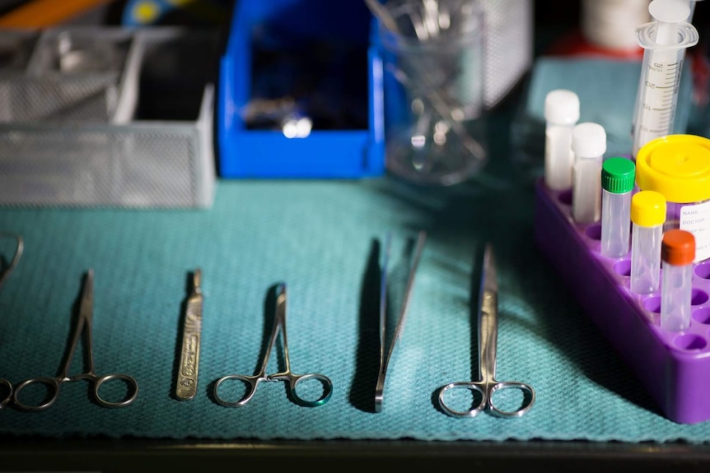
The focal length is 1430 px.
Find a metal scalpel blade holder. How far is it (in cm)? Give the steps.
Location: (190, 343)
Edges: (185, 399), (198, 269)
Size in the image = sqrt((198 - 185)^2 + (399 - 269)^2) = 131 px
Actual size: about 9.6 cm
Depth = focal length * actual size / size in the image = 1430 * 9.6 / 131 = 104.8 cm
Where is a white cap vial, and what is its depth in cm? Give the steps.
Location: (559, 137)
Edges: (557, 189), (562, 89)
Size in the image = sqrt((562 - 557)^2 + (189 - 89)^2) = 100 px
Actual size: about 7.5 cm
Depth = focal length * actual size / size in the image = 1430 * 7.5 / 100 = 107.2 cm
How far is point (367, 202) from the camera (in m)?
1.196
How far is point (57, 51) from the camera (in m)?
1.264
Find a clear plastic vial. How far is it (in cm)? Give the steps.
Location: (676, 279)
Edges: (674, 331), (679, 229)
Size in the image = sqrt((679 - 674)^2 + (331 - 229)^2) = 102 px
Actual size: about 6.8 cm
Depth = focal length * actual size / size in the image = 1430 * 6.8 / 102 = 95.3 cm
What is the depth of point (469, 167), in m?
1.223
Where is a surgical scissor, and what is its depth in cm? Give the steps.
Location: (488, 354)
Edges: (489, 244), (491, 412)
Size in the image = sqrt((491 - 489)^2 + (412 - 244)^2) = 168 px
Actual size: about 12.1 cm
Depth = focal length * actual size / size in the image = 1430 * 12.1 / 168 = 103.0 cm
